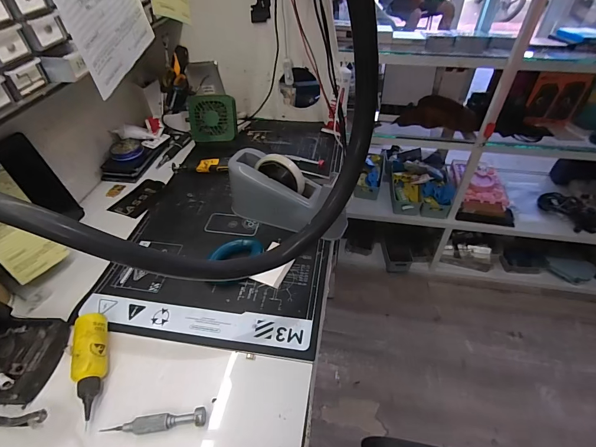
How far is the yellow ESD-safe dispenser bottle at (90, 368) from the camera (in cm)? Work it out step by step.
Opposite edges: (88, 313), (88, 422)
True size parallel to the image plane ~ 12.8 cm
Size in the image = 422 - 313 = 109 px
Focal length ~ 330 px
Depth = focal length * true size / size in the image = 330 * 12.8 / 109 = 38.8 cm
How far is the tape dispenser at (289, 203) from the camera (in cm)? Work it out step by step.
Opposite edges: (229, 177), (346, 214)
True size parallel to the image plane ~ 20.6 cm
Size in the image = sqrt((346 - 229)**2 + (214 - 177)**2) = 123 px
Depth = focal length * true size / size in the image = 330 * 20.6 / 123 = 55.3 cm
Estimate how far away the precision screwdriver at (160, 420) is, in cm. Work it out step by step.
Opposite edges: (100, 431), (207, 414)
True size parallel to the image plane ~ 11.4 cm
Size in the image = sqrt((207 - 100)**2 + (431 - 414)**2) = 108 px
Depth = focal length * true size / size in the image = 330 * 11.4 / 108 = 34.8 cm
